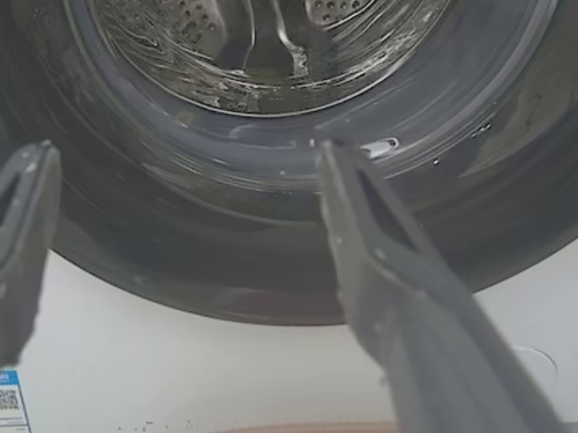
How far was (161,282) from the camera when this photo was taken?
1.567ft

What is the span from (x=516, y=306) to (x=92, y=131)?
1.272 feet

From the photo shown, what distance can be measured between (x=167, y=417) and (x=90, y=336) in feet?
0.403

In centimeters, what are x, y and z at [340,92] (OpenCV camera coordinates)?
(3.9, -9.7, 52.2)

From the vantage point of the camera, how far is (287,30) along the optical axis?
1.608 feet

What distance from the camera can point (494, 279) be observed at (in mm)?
489

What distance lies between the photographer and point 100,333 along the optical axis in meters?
0.561

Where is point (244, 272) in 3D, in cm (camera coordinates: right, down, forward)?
(-3.3, 3.9, 48.0)

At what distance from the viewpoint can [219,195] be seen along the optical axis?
0.465 m

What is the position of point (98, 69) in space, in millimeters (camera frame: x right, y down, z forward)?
(-131, -100, 438)

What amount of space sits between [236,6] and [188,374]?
32.3cm

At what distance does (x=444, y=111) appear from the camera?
0.486 meters

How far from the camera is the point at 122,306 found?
1.789ft

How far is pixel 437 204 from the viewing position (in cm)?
46.8

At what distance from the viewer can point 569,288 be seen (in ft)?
1.975

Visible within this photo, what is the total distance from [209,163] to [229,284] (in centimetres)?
8.8

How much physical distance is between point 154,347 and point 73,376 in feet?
0.262

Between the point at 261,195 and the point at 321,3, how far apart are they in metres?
0.149
